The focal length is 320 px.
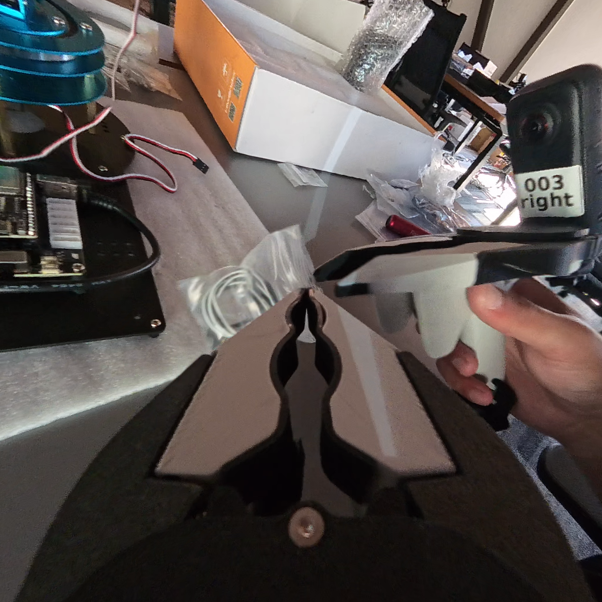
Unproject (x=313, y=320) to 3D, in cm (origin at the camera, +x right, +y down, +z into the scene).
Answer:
(0.5, 0.8, 12.3)

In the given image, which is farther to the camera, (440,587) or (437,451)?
(437,451)

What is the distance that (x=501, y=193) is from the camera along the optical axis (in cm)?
400.8

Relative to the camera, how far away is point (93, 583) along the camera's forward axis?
4.4 cm

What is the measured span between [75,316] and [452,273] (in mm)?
189

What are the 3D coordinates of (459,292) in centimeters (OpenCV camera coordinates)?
(8.3, -0.4, 16.3)

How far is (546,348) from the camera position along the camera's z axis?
6.79 inches

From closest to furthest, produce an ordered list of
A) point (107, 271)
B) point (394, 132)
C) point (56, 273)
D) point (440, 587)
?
point (440, 587)
point (56, 273)
point (107, 271)
point (394, 132)

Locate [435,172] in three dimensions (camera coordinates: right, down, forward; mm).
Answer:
(196, -183, 464)

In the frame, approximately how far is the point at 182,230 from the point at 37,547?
0.662 feet

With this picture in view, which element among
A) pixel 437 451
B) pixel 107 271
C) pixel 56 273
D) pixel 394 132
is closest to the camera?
pixel 437 451

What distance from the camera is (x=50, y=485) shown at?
0.130 metres

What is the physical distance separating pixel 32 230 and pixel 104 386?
0.081 metres

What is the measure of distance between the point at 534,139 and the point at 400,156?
0.316 metres

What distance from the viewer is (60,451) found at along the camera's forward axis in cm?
13.9

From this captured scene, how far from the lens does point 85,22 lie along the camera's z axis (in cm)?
23.8

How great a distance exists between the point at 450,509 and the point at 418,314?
0.374 feet

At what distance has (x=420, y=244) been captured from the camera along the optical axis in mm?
194

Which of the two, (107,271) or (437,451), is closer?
(437,451)

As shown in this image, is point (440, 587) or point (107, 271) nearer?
point (440, 587)

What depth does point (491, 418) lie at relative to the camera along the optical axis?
8.17 inches

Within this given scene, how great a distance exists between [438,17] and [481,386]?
95.80 inches

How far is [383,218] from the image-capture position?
1.417 feet
